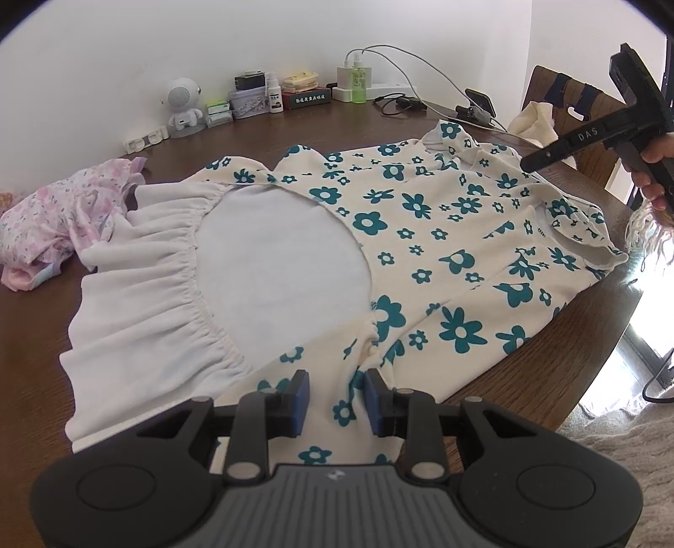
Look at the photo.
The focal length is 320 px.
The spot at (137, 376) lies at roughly 6.6in from the camera.
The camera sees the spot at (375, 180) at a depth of 12.2in.
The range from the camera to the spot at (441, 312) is 7.6in.
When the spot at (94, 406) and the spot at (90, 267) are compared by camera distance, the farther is the spot at (90, 267).
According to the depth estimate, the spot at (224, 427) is 3.6in from the camera.
